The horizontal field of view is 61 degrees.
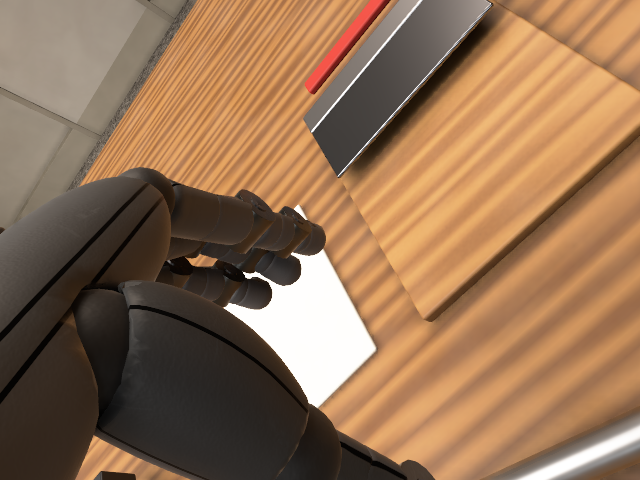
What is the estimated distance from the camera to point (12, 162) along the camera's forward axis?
3782 millimetres

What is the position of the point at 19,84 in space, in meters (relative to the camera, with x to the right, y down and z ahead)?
(-1.887, -0.977, 3.427)

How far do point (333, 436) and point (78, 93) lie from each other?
3.957m

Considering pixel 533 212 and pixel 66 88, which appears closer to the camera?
pixel 533 212

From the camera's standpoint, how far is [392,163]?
329mm

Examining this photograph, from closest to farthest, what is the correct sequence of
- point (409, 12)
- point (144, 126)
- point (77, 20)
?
point (409, 12), point (144, 126), point (77, 20)

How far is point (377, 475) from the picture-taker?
0.332 feet

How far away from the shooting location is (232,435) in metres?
0.081

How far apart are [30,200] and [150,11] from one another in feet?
5.261

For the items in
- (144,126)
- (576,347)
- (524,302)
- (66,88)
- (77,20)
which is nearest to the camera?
(576,347)

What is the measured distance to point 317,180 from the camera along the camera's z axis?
1.289ft

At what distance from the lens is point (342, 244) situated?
1.144ft

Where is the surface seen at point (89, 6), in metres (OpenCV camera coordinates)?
(-1.395, -1.413, 3.301)

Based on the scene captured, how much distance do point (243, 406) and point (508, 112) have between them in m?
0.242

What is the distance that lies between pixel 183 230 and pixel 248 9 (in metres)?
0.535

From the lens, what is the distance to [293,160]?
1.395 ft

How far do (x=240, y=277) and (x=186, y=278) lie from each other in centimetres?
2.4

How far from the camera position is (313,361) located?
32.6 centimetres

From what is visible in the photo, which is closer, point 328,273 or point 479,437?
point 479,437

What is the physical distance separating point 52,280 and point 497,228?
0.221 m

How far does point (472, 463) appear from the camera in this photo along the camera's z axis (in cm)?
23.6

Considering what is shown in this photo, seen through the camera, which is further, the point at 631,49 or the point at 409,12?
the point at 409,12

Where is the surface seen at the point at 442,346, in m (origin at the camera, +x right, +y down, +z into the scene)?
(0.060, 0.052, 0.268)
